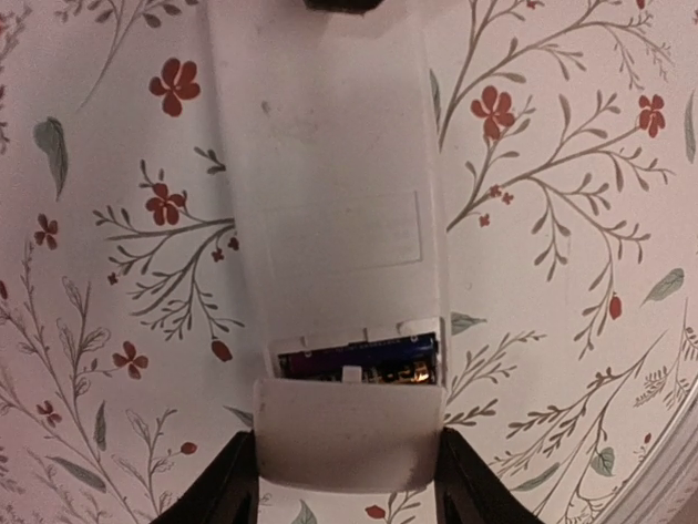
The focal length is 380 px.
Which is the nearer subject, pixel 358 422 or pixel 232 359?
pixel 358 422

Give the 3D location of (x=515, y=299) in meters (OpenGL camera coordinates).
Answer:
(0.057, -0.013, -0.120)

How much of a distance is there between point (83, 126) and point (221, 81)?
0.179 ft

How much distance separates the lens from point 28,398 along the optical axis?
0.387ft

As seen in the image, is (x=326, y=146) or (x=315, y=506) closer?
(x=326, y=146)

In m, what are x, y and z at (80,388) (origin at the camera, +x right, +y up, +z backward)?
(-0.106, -0.050, -0.118)

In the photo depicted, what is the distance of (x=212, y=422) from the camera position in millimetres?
124

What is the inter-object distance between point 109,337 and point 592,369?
0.187 metres

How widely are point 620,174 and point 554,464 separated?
133mm

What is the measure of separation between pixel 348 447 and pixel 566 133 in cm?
11.6

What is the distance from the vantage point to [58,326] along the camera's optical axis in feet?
0.363

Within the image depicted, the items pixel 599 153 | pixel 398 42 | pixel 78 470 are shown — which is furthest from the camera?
pixel 78 470

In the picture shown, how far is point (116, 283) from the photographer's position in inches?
4.27

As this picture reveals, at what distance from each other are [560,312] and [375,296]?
0.246ft

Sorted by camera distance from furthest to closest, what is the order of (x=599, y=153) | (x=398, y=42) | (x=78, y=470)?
(x=78, y=470)
(x=599, y=153)
(x=398, y=42)

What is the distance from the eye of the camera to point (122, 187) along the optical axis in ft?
0.331

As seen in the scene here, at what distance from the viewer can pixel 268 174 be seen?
8.7cm

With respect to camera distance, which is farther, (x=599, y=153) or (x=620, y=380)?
(x=620, y=380)

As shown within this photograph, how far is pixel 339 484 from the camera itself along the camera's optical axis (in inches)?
3.54

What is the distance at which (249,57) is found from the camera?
0.080 m

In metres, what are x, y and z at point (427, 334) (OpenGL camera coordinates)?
(0.022, -0.020, -0.104)

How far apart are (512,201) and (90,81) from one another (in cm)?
14.0

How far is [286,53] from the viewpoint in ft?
0.261
